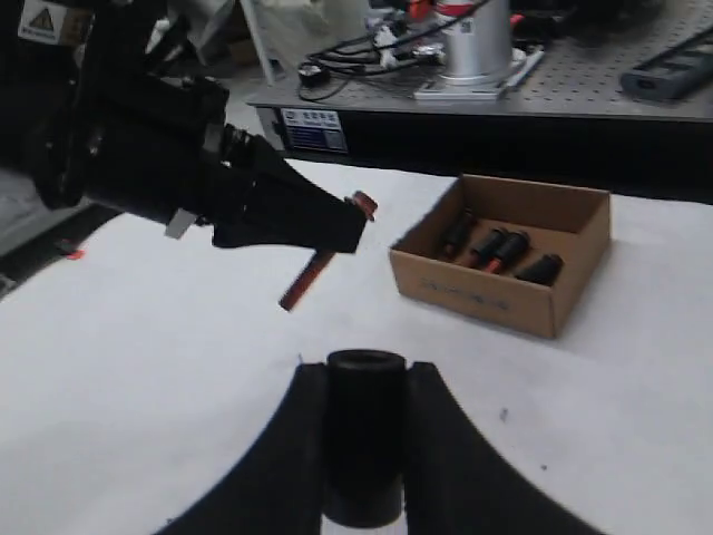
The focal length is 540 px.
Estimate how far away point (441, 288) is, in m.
0.474
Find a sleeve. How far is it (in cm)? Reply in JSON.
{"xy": [364, 436], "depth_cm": 10.2}
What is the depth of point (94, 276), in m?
0.664
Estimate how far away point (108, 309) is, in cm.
60.0
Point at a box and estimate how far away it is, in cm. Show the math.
Location: (479, 292)
Edge pixels: (418, 220), (595, 271)
Size in the image = sqrt((595 - 418)**2 + (271 - 220)**2) = 184 px
True size ~ 16.3 cm
Distance from the camera = focal length * true size / size in the image = 540 * 16.3 / 184 = 47.8 cm
